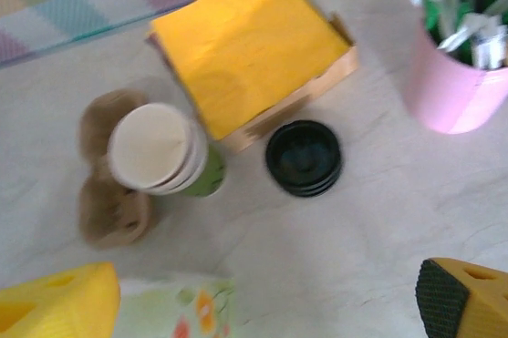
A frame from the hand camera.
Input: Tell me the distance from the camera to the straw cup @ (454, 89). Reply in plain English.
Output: The straw cup @ (454, 89) lies at roughly 32.1 centimetres from the camera.
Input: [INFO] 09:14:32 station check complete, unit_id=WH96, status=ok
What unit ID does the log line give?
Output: The unit ID is WH96.
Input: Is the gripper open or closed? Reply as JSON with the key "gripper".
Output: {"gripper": "open"}
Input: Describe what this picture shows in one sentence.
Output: A gripper's view of a pale tabletop with stacked paper cups in a cardboard carrier, black lids, a box of yellow paper or napkins, and a pink container.
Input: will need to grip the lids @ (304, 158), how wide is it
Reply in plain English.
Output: The lids @ (304, 158) are roughly 8.7 centimetres across.
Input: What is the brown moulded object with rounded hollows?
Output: A cardboard cup carrier
